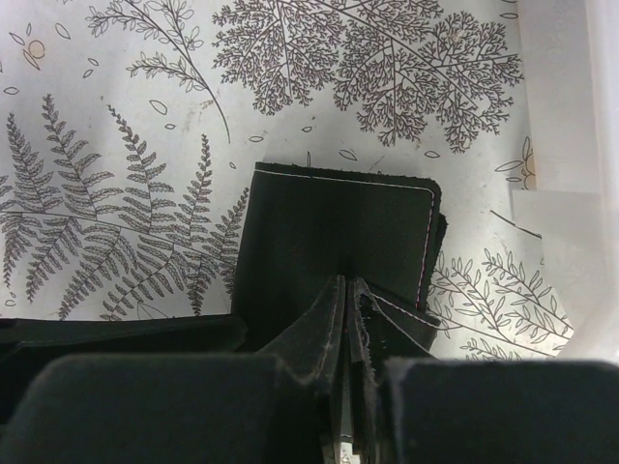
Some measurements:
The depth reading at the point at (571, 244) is 11.3 cm.
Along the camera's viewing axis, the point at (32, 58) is 18.8 cm out.
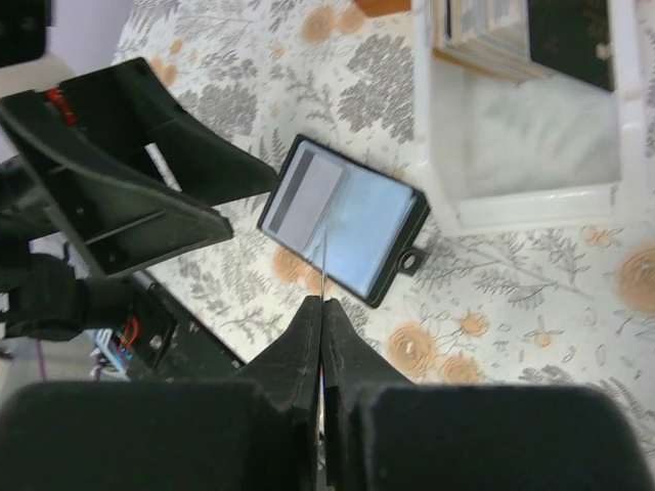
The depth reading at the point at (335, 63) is 42.6 cm.
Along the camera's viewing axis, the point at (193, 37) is 55.7 cm out.
